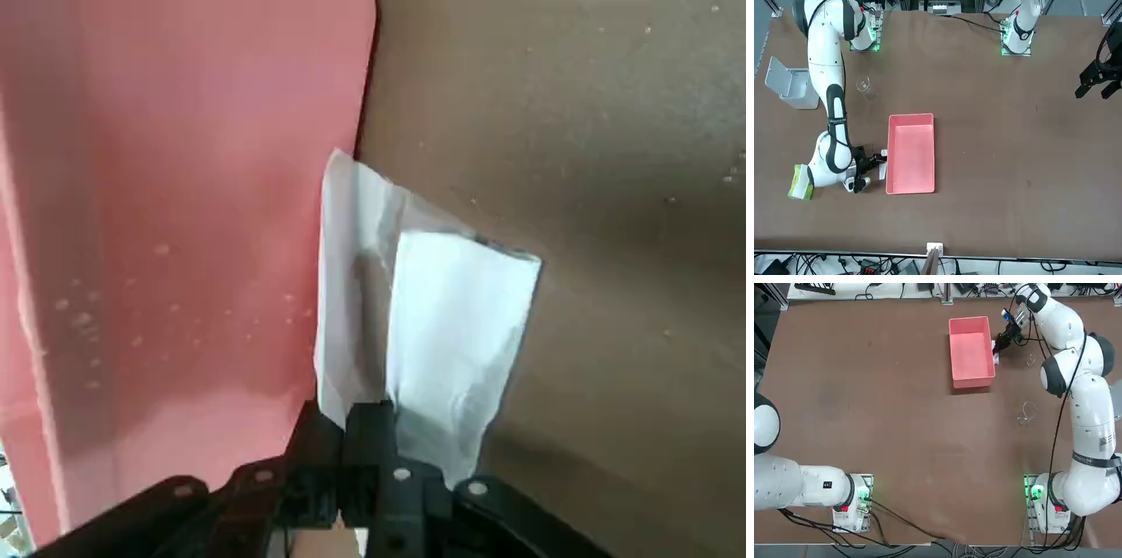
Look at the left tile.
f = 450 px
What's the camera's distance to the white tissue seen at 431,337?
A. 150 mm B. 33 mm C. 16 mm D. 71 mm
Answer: A
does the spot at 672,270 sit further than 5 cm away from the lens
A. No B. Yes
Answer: B
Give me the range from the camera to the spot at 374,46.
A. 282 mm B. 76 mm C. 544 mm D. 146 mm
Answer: D
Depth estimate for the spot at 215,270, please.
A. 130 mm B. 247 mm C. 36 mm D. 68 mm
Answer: A
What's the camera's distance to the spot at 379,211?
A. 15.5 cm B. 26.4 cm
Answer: A
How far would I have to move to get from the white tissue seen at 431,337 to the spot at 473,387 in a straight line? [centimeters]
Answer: 2.0 cm
